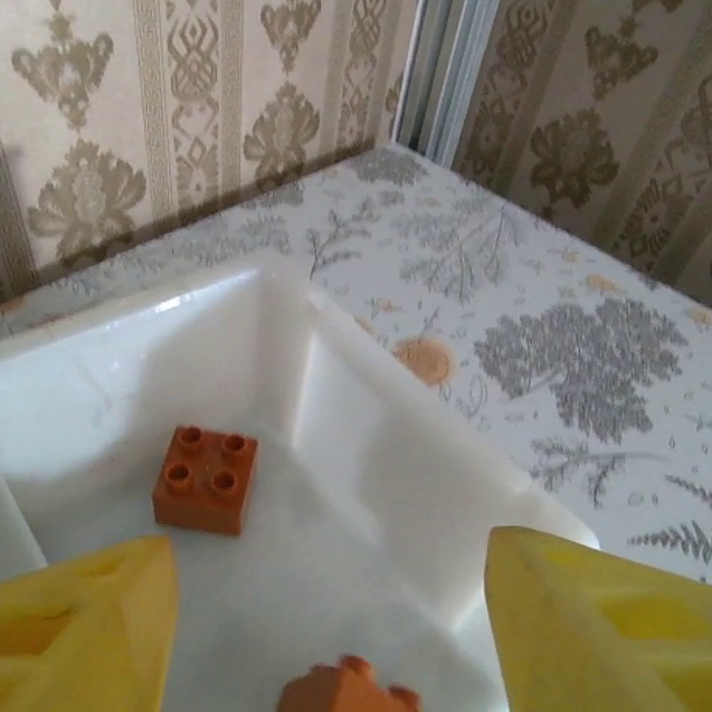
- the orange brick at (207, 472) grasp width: 1.2 inches.
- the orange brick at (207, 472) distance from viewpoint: 8.5 inches.
